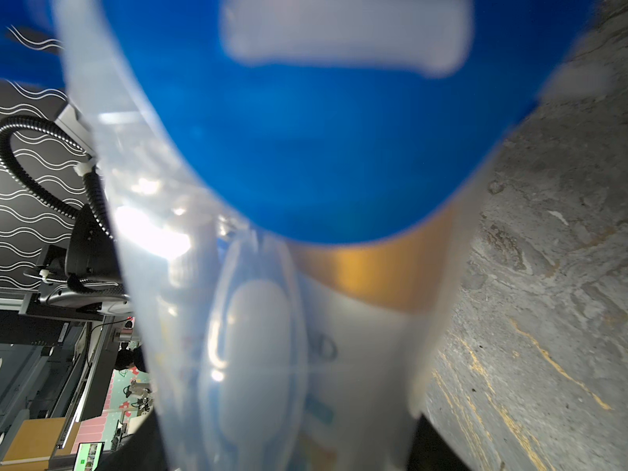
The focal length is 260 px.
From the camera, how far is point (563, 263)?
203mm

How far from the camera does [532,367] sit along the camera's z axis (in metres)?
0.21

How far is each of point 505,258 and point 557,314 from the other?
0.156ft

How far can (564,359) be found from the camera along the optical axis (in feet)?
0.64

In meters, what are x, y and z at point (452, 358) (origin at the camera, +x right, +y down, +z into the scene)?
(0.124, 0.104, 0.255)

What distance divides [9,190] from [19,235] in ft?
0.32

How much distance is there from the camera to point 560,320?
200mm

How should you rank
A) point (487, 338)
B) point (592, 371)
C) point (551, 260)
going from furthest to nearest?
point (487, 338) → point (551, 260) → point (592, 371)

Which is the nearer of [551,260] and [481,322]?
[551,260]

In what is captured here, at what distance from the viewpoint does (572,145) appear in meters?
0.21

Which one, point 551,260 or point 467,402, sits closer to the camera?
point 551,260

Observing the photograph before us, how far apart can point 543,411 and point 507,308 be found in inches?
2.54

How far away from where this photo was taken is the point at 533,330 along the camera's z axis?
0.691 ft

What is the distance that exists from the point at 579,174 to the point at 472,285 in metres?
0.10

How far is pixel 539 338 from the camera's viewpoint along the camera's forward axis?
8.16 inches

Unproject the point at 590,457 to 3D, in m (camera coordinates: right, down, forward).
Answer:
(0.164, 0.124, 0.180)

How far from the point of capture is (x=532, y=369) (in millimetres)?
208

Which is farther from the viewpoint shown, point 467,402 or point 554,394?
point 467,402

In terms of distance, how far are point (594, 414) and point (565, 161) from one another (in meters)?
0.15

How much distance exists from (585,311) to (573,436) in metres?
0.07

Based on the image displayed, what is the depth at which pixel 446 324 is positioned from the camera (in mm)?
264

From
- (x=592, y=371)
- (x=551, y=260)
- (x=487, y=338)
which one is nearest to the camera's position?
(x=592, y=371)

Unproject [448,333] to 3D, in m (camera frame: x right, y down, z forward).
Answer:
(0.124, 0.085, 0.261)
